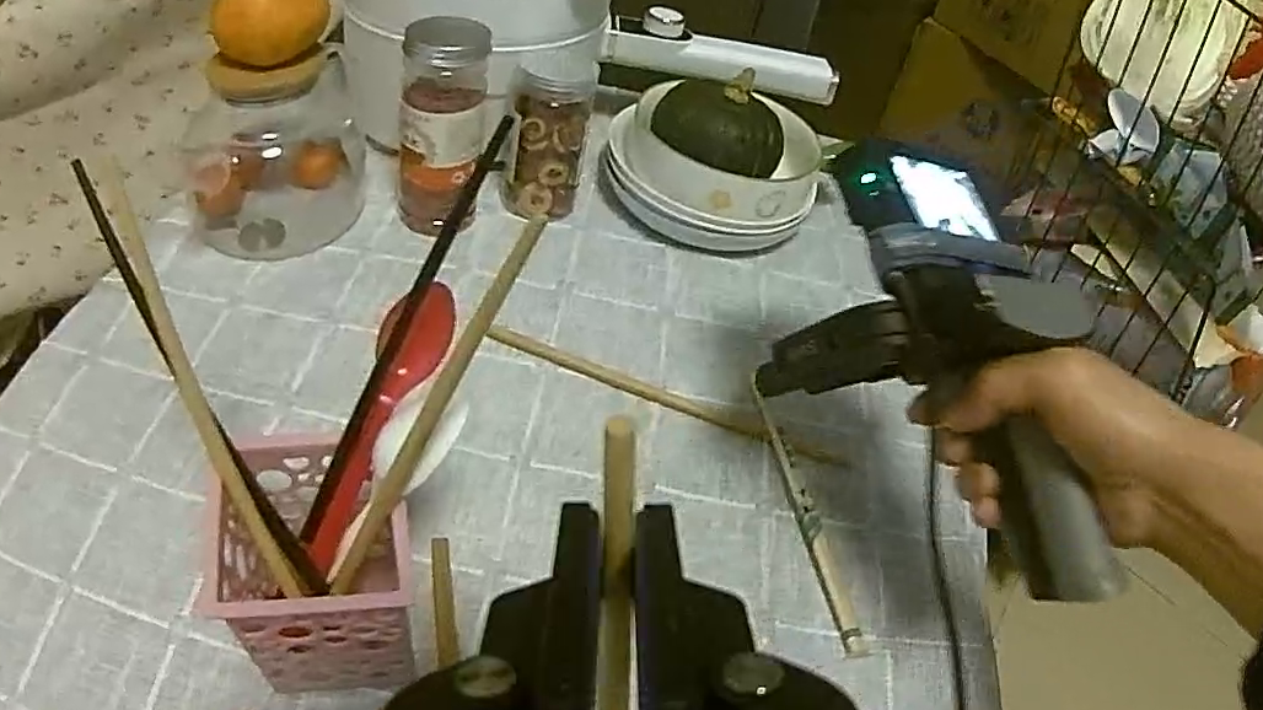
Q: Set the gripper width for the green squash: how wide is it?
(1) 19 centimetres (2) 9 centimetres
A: (2)
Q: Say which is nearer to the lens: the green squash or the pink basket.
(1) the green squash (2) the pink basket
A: (2)
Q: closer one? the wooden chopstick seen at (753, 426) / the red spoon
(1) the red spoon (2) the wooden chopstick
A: (1)
